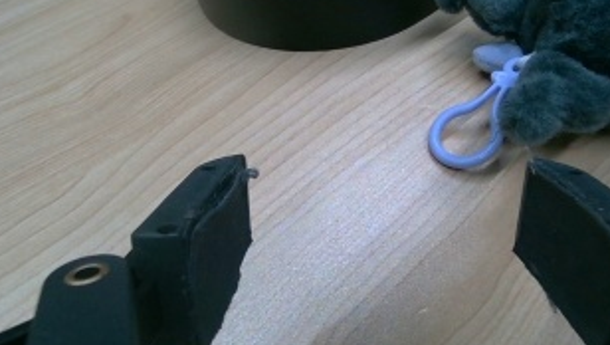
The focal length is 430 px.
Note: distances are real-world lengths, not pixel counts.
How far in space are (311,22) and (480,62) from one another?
3.04 inches

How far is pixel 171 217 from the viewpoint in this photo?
0.076 metres

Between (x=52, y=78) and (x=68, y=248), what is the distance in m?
0.104

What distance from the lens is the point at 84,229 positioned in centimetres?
16.6

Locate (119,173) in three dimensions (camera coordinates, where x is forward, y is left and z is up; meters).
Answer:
(0.179, 0.074, 0.000)

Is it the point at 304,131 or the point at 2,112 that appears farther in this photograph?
the point at 2,112

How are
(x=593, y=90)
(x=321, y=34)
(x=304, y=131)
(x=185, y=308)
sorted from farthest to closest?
1. (x=321, y=34)
2. (x=304, y=131)
3. (x=593, y=90)
4. (x=185, y=308)

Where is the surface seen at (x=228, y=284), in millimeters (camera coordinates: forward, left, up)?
(89, 15, -23)

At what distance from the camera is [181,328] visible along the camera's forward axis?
0.075 metres

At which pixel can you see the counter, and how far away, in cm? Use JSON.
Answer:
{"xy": [52, 92], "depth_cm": 21.6}

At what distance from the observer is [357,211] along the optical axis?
153 millimetres

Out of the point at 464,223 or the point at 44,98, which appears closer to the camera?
the point at 464,223

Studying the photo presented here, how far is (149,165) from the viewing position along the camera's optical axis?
18.0cm

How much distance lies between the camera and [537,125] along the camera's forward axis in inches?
4.68

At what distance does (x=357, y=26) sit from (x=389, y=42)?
0.059 ft

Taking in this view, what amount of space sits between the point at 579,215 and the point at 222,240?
66mm

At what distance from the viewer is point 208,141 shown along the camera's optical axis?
0.183 metres

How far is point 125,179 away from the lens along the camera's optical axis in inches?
6.96
